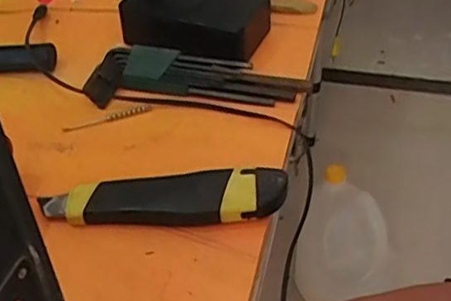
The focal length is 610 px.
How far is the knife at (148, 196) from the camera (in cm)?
39.6
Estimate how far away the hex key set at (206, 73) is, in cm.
49.4
